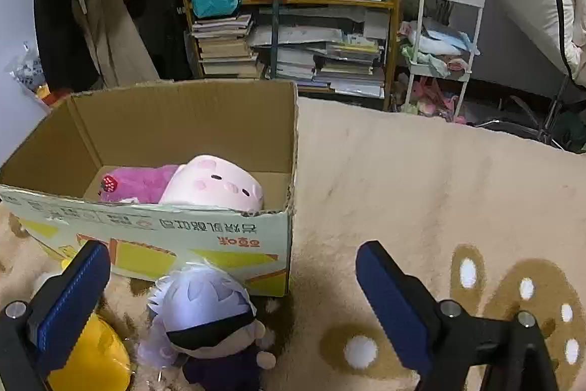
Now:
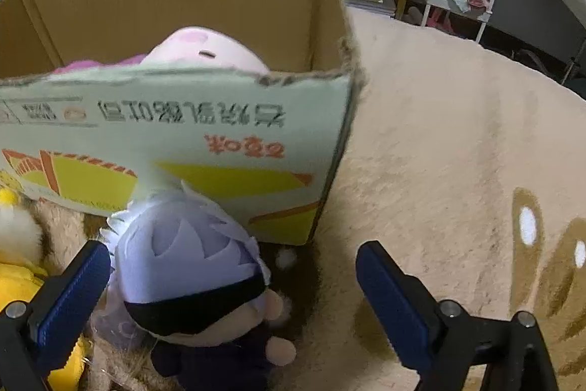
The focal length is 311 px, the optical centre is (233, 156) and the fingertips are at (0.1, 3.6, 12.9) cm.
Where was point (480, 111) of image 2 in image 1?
[434, 184]
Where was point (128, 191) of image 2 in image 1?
[169, 264]
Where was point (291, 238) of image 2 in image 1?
[273, 292]
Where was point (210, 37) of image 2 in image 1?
[218, 163]
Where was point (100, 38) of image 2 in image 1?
[134, 144]
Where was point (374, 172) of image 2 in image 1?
[334, 246]
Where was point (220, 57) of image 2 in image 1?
[225, 178]
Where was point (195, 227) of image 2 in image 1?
[213, 284]
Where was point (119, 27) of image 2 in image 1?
[146, 138]
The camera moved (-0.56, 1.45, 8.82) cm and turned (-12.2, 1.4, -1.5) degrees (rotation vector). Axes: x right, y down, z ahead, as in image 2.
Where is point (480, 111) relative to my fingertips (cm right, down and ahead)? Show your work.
Same point in image 1: (434, 184)
Lens distortion: too large to triangulate
Estimated depth ≈ 20.2 cm
Right of the camera ≈ 21.2 cm
Down from the camera ≈ -3.8 cm
Offset = (right, down, depth) - fingertips = (21.2, -3.8, 20.2) - (0.1, 3.6, 12.9) = (21.1, -7.4, 7.3) cm
Is that point where the fingertips would close? no
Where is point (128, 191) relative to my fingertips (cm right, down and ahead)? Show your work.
Same point in image 1: (169, 264)
Lens distortion: small
Corrected for the turn = (169, 264) rotated by (12.2, -1.4, 1.5) degrees = (162, 193)
Shift in x = 162 - 128 = 34 px
Pixels from centre = 162 - 233 = -71 px
Depth = (focal length × move right - pixels from centre × move ahead) / shift = (311 × (-0.56) - (-71) × 8.82) / 34 = (-174.16 - (-626.22)) / 34 = 452.06 / 34 = 13.3 cm
Right of the camera ≈ -4.7 cm
Down from the camera ≈ 1.6 cm
Offset = (right, down, depth) - fingertips = (-4.7, 1.6, 13.3) - (0.1, 3.6, 12.9) = (-4.8, -2.0, 0.4) cm
Is that point where the fingertips would close? no
